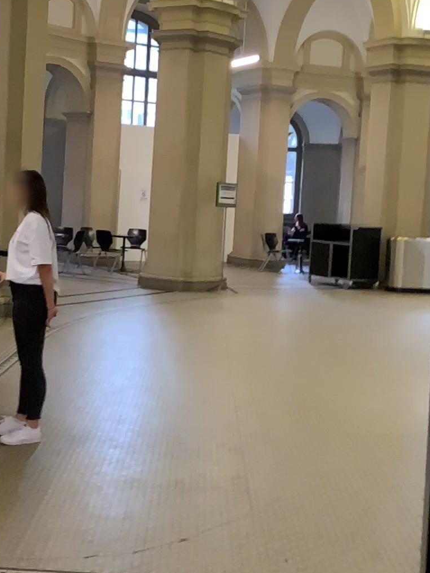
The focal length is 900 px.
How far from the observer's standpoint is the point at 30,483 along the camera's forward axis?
4.69 metres

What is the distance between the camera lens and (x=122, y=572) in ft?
12.3

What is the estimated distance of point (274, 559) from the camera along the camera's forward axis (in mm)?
3988

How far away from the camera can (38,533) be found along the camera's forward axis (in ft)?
13.4

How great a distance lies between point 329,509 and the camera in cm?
462
